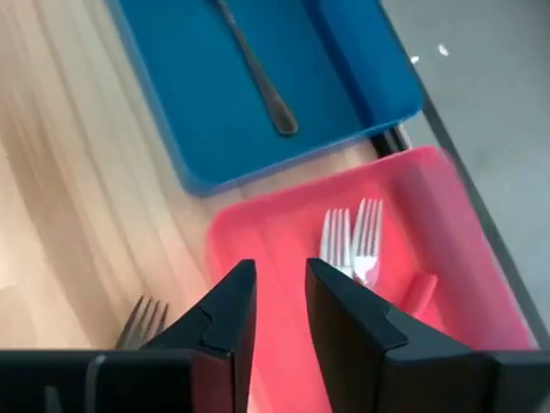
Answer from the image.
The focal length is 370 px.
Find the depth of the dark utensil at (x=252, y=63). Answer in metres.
0.311 m
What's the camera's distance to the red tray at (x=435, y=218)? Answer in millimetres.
295 mm
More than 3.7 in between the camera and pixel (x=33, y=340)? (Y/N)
Y
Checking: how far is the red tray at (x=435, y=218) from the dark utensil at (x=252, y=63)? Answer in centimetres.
19.3 cm
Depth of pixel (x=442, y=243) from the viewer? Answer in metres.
0.297 m
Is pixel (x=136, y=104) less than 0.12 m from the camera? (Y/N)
N
